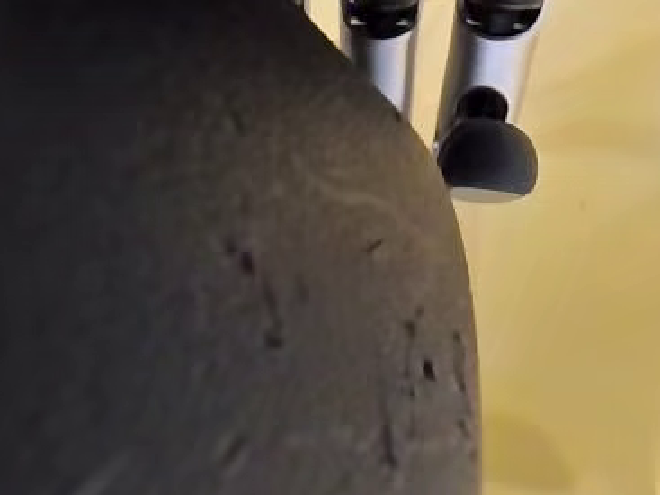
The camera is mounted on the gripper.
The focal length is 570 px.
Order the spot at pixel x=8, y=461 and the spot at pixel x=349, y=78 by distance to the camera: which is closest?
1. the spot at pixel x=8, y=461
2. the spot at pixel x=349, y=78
1
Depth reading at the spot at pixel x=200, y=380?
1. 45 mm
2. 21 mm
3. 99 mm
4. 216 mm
1
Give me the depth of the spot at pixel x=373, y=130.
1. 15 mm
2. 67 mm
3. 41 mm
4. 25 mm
2
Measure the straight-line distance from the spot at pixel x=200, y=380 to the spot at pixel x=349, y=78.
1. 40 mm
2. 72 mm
1
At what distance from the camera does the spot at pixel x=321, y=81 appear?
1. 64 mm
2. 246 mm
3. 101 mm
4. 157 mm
1
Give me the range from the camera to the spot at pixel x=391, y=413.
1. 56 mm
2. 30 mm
1
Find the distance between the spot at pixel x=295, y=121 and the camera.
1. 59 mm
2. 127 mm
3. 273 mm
1
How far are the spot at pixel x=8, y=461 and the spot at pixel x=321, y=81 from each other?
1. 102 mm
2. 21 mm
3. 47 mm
3
